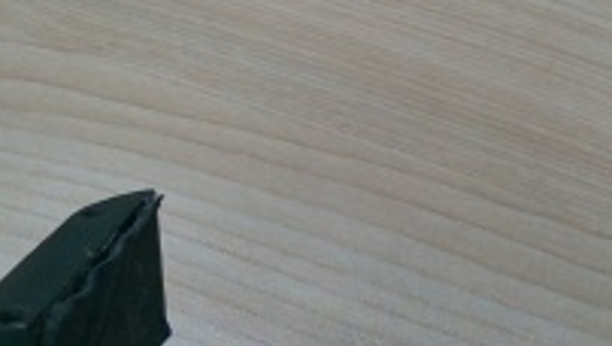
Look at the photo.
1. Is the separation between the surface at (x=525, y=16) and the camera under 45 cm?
Yes.
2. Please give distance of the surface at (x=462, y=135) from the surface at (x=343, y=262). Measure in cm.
5.0 cm.
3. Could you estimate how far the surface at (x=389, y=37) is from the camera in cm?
19.5 cm.
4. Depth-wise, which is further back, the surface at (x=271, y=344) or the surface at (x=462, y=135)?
The surface at (x=462, y=135).
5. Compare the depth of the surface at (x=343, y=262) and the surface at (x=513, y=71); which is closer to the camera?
The surface at (x=343, y=262).
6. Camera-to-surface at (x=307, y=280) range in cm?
14.8 cm.
